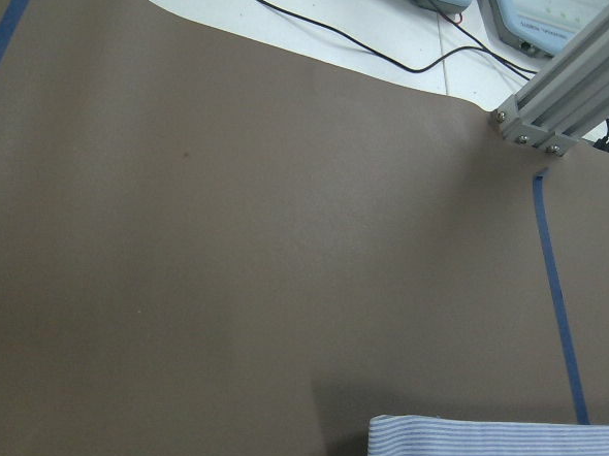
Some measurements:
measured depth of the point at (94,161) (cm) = 27.6
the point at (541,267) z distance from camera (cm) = 35.9
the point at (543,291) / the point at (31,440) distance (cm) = 32.9
